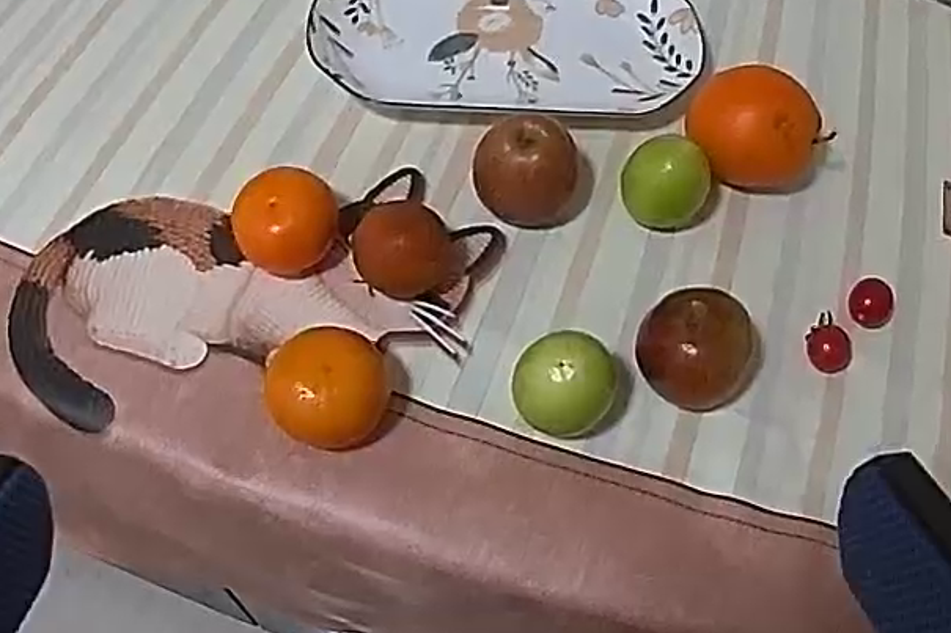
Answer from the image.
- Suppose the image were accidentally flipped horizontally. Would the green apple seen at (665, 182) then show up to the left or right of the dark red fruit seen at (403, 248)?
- left
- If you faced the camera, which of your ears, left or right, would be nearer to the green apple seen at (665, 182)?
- left
